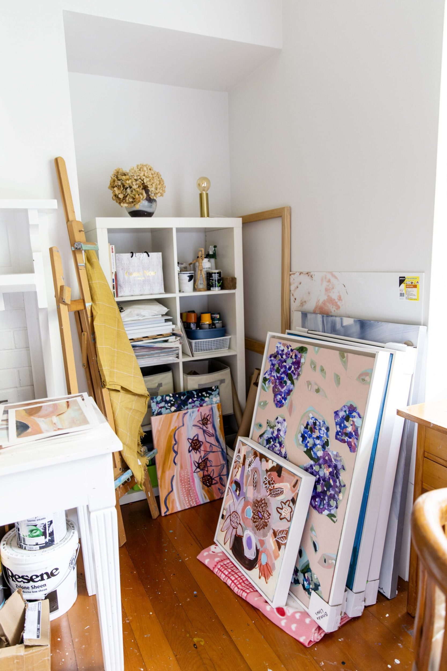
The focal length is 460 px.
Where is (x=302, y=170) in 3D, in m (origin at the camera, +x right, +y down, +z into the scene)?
(0.38, -0.79, 2.19)

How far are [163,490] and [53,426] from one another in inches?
42.3

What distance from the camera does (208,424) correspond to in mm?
2434

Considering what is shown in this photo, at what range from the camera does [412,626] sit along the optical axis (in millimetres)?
1566

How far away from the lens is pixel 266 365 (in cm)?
209

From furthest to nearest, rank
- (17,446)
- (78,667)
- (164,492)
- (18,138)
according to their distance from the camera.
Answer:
(164,492) → (18,138) → (78,667) → (17,446)

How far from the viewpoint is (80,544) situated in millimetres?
2029

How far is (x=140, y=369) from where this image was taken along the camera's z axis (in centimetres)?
223

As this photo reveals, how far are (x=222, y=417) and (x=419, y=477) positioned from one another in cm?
127

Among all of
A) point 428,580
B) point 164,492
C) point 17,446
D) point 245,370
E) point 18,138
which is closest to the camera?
point 428,580

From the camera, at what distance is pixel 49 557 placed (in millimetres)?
1639

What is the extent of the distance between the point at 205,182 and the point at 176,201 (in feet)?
1.09

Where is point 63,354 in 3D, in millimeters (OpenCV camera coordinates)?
(-643, 77, 1850)

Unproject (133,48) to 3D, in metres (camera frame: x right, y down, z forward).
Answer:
(-0.43, -1.38, 2.20)

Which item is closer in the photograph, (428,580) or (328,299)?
(428,580)

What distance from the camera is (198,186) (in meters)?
2.51

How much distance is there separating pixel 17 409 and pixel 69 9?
1.59m

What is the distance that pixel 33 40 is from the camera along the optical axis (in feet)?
6.02

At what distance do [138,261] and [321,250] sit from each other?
0.91 m

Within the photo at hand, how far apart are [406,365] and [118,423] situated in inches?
46.2

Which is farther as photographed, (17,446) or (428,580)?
(17,446)

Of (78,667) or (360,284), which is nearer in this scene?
(78,667)

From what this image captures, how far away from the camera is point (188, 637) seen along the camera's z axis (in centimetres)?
155
